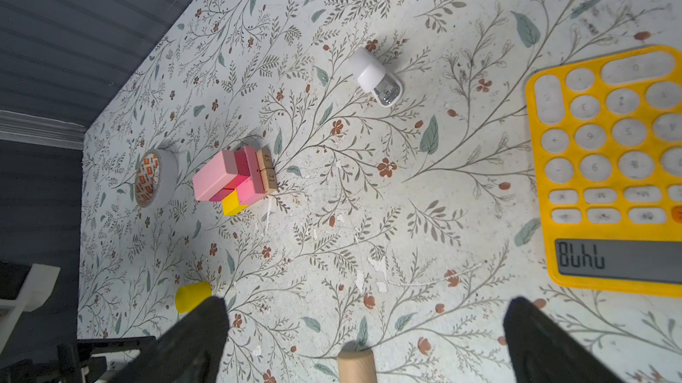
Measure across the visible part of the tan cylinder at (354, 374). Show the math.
Actual span ≈ 3.2 cm
Edge pixels: (339, 377), (376, 372)
Span in pixels = √((376 − 339)² + (377 − 372)²) = 37 px
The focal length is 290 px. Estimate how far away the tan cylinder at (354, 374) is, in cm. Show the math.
Depth = focal length × actual span ÷ span in pixels = 290 × 3.2 ÷ 37 = 25.1 cm
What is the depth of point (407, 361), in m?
0.237
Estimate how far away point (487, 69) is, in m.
0.242
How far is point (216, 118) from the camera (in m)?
0.436
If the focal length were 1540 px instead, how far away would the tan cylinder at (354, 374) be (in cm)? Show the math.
Depth = focal length × actual span ÷ span in pixels = 1540 × 3.2 ÷ 37 = 133.2 cm
